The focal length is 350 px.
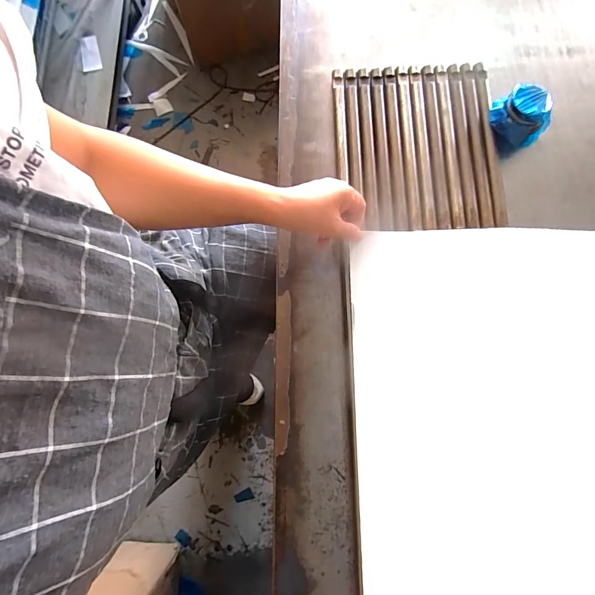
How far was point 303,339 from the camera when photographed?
17.89 inches

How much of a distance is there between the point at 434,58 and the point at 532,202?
25.0 centimetres

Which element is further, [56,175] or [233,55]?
[233,55]

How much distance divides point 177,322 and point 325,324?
20.7cm

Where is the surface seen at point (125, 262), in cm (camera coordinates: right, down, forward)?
(-11.1, -2.3, 22.9)

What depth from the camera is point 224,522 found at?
118.7 centimetres

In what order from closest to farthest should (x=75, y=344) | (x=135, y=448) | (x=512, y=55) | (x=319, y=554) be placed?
(x=75, y=344) → (x=135, y=448) → (x=319, y=554) → (x=512, y=55)

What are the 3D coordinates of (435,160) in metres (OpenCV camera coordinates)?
(0.187, -0.186, 0.479)

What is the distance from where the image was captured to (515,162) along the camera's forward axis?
49.7cm

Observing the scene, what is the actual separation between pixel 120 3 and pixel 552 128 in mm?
1732

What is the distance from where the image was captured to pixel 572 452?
486mm

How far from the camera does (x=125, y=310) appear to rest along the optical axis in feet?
0.74

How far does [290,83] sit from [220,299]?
1.111 feet

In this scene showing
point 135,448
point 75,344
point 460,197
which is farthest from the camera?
point 460,197

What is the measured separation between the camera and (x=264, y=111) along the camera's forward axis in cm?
148.0

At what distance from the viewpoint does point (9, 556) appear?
0.17 meters

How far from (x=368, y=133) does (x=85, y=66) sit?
1.42m

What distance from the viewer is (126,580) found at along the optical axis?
3.153ft

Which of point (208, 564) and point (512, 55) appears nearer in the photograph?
point (512, 55)

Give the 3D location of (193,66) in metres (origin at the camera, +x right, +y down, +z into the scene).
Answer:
(-0.456, -1.011, 1.547)

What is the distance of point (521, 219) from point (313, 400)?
36.0 cm

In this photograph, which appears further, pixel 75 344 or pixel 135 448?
pixel 135 448

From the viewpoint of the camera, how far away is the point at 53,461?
19.1 centimetres
